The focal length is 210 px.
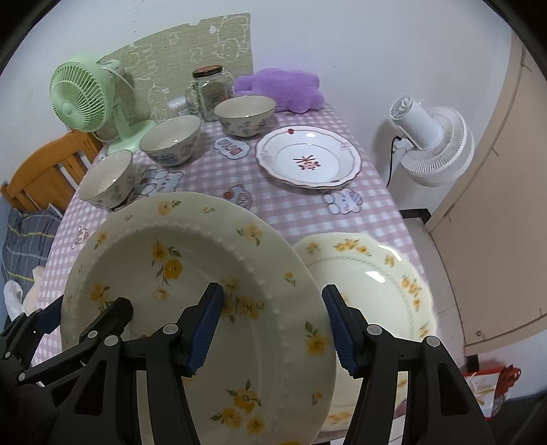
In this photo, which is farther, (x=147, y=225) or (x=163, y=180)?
(x=163, y=180)

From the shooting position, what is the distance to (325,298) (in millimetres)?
101

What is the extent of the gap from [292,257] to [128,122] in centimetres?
70.0

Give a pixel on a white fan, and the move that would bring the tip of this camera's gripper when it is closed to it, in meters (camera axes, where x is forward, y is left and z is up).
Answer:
(434, 144), offset (0.295, -0.463, 0.294)

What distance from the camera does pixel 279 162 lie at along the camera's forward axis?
346 mm

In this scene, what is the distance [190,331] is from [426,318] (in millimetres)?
236

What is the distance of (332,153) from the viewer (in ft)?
1.171

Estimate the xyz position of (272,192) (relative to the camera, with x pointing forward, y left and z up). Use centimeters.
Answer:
(31.7, -0.2, 6.5)

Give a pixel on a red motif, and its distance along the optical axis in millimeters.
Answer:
[307, 160], 349 millimeters

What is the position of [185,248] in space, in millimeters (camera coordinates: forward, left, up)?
(126, 55, -9)

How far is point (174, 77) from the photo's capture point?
0.412 meters

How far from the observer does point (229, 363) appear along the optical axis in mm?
104

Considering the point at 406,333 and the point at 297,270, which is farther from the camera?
the point at 406,333

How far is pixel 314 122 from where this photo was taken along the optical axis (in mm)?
439

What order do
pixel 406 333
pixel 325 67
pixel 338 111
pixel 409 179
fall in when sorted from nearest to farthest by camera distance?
pixel 406 333 < pixel 325 67 < pixel 338 111 < pixel 409 179

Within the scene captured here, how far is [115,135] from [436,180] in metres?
1.005

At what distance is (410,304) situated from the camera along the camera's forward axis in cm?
19.3

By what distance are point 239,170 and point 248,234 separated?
0.262 meters

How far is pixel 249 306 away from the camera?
110 millimetres
